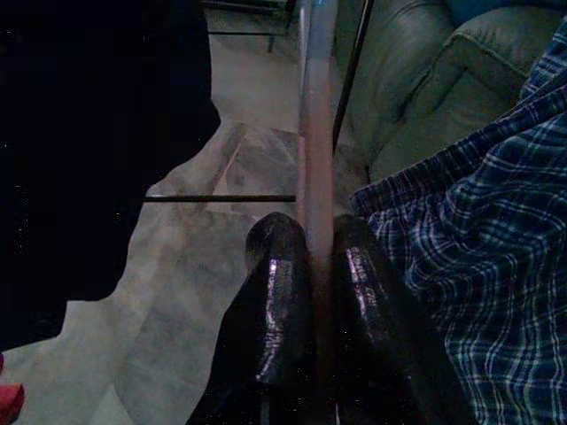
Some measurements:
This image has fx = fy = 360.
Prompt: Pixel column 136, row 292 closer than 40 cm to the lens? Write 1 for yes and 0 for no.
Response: 0

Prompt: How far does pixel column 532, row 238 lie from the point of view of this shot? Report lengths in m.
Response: That's 0.17 m.

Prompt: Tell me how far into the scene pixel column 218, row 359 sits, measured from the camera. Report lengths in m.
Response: 0.06 m, roughly.

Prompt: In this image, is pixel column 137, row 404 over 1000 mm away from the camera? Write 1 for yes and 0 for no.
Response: 0

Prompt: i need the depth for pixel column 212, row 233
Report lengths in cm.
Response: Approximately 82 cm.

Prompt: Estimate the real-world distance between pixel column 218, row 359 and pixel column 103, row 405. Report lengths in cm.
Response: Roughly 72 cm in a straight line.

